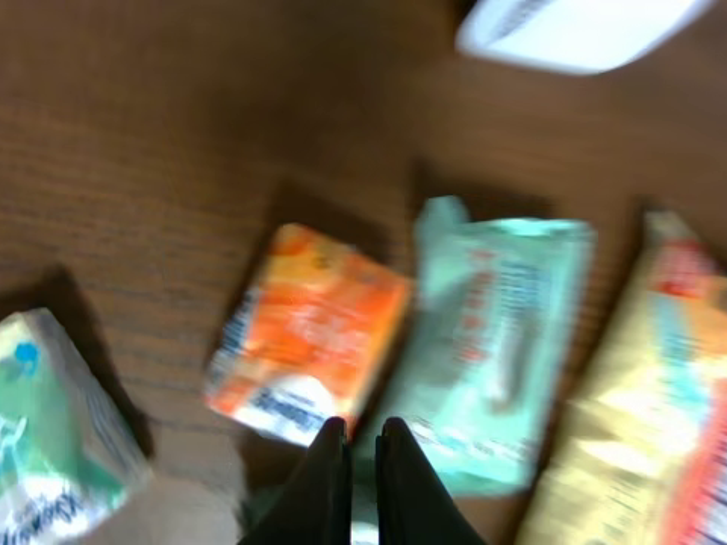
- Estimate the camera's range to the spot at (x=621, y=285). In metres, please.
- 0.252 metres
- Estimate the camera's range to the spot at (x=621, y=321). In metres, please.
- 0.231 metres
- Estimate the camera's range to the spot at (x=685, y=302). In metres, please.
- 0.214 metres
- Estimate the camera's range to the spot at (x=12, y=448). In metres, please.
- 0.146 metres
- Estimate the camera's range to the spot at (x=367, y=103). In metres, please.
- 0.213 metres
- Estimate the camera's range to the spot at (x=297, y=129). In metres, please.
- 0.205 metres
